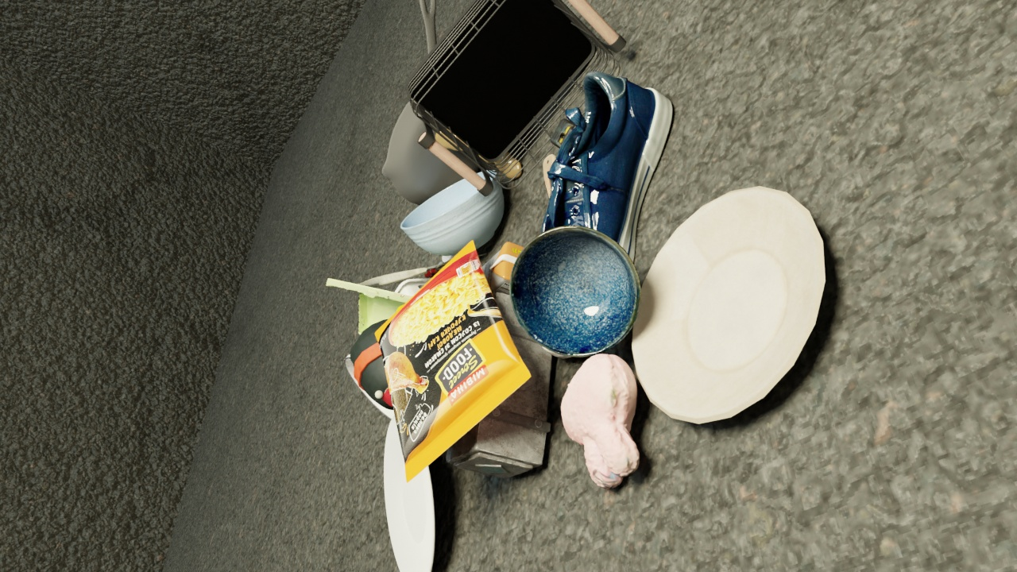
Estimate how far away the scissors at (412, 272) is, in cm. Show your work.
Edges: (363, 284), (452, 257)
Actual span across the line of sight: about 13.5 cm
Span in pixels = sqrt((452 - 363)^2 + (284 - 257)^2) = 93 px
Focal length: about 730 px
Distance = focal length * actual span / span in pixels = 730 * 13.5 / 93 = 106.0 cm
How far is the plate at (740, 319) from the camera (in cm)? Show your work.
Edges: (730, 191), (730, 418)
Actual span across the line of sight: about 17.5 cm
Span in pixels = 418 - 191 = 227 px
Distance = focal length * actual span / span in pixels = 730 * 17.5 / 227 = 56.3 cm
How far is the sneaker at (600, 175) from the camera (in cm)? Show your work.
Edges: (626, 78), (582, 227)
Actual span across the line of sight: about 15.3 cm
Span in pixels = sqrt((626 - 582)^2 + (227 - 78)^2) = 155 px
Distance = focal length * actual span / span in pixels = 730 * 15.3 / 155 = 72.1 cm
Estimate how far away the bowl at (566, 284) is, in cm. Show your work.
Edges: (574, 226), (574, 357)
Actual span across the line of sight: about 11.6 cm
Span in pixels = 357 - 226 = 131 px
Distance = focal length * actual span / span in pixels = 730 * 11.6 / 131 = 64.6 cm
